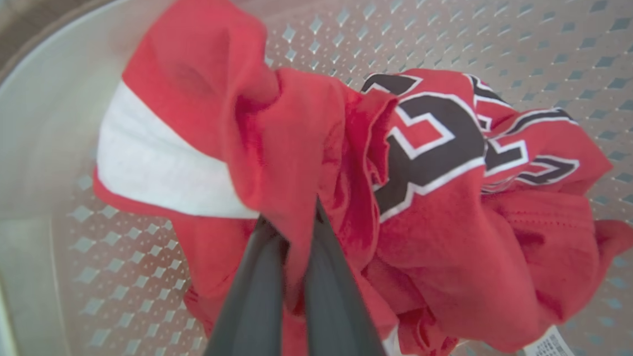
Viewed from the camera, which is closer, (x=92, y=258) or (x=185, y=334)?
(x=92, y=258)

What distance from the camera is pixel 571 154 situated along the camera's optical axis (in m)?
0.12

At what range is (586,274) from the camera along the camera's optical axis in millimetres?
123

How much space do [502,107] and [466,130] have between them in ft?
0.14

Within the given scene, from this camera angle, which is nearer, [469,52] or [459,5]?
[459,5]

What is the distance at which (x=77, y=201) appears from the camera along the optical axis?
0.345 ft

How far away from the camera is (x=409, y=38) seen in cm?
14.0

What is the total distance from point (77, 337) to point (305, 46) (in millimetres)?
154

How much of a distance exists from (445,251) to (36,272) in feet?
0.49

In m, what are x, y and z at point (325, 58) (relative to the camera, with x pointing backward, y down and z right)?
(-0.134, -0.060, 0.005)

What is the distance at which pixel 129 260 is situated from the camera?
13.1cm

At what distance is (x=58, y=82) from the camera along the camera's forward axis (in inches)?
3.00

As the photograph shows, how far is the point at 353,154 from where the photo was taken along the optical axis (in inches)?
4.46

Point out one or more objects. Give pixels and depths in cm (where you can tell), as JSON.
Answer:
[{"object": "striped garment", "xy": [195, 114]}, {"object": "lettered jersey", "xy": [446, 149], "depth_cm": 10.7}]

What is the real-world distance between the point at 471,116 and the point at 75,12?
14.1 centimetres

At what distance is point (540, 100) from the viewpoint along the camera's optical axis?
16.9cm

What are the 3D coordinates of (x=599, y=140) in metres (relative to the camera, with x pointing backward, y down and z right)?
(-0.152, -0.021, 0.158)

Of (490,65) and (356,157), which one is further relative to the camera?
(490,65)
